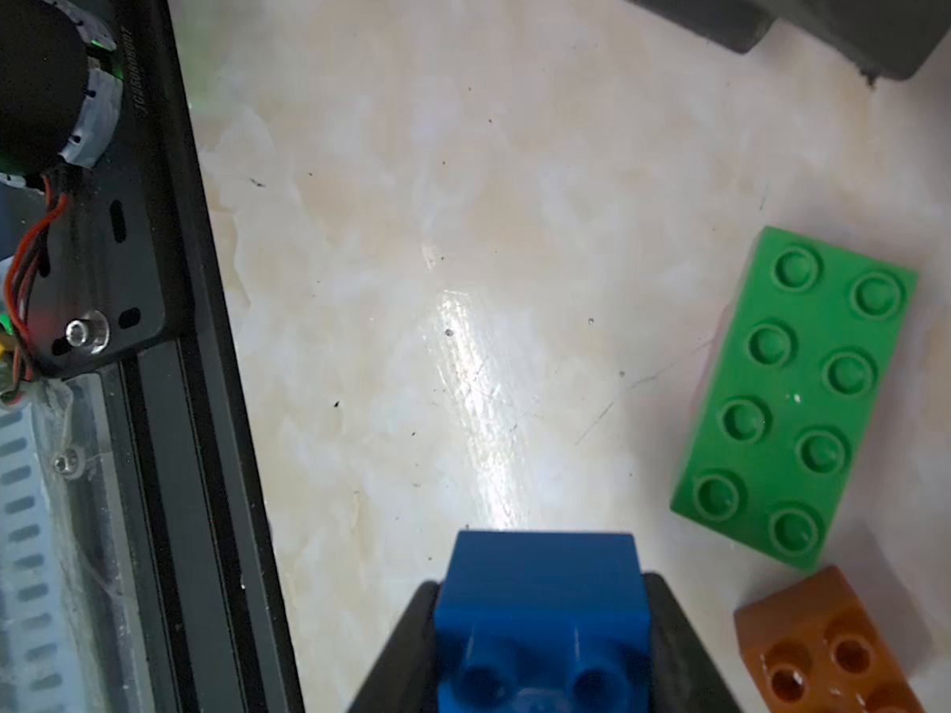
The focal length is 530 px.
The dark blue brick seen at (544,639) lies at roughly 7.8 cm from the camera.
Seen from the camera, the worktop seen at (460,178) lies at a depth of 18.2 cm.
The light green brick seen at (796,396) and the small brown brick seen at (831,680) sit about 6.7 cm from each other.
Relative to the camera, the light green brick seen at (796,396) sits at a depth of 12.4 cm.
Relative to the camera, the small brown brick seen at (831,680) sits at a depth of 13.0 cm.
